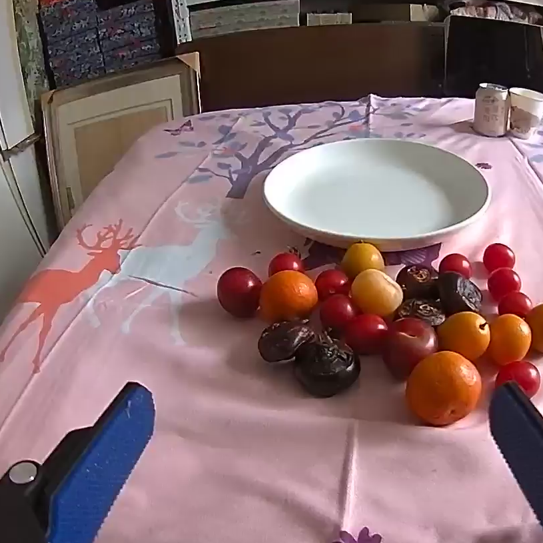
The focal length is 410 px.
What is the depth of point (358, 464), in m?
0.219
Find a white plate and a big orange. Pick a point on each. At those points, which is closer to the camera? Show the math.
White plate: pixel (391, 193), depth ≈ 49.1 cm
Big orange: pixel (443, 392), depth ≈ 22.6 cm
Compare the depths: 22.6 < 49.1
Closer to the camera: big orange
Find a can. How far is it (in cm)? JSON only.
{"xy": [491, 100], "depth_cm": 63.8}
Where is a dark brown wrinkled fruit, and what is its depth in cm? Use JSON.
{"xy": [461, 295], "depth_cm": 30.8}
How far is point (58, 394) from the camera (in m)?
0.258
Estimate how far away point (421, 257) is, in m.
0.397
